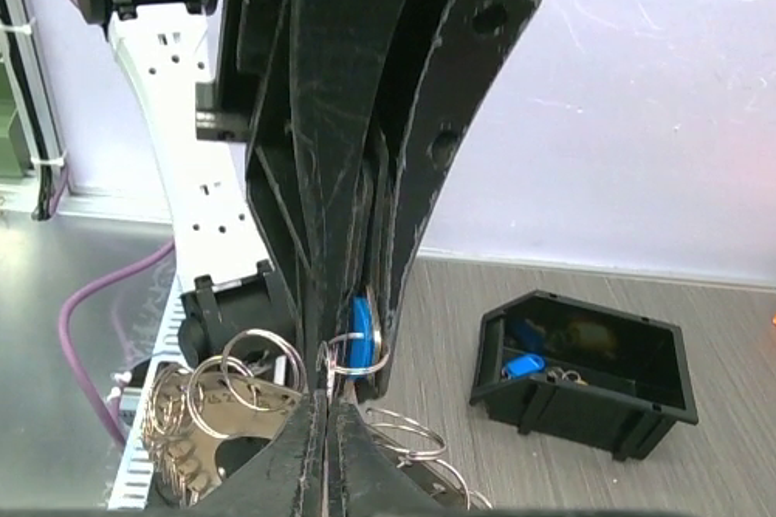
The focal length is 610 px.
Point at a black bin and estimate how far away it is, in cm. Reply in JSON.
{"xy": [611, 342], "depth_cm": 59.6}
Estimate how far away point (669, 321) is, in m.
0.69
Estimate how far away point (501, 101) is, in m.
0.67
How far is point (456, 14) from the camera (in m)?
0.13
